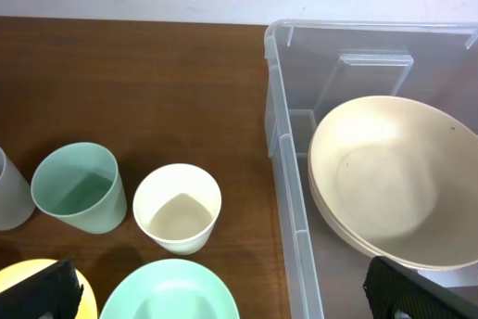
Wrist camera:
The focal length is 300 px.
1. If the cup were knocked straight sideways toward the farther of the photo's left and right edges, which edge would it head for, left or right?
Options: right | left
right
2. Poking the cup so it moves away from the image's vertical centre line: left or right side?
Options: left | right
right
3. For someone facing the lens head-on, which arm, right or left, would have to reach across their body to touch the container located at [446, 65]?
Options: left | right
right
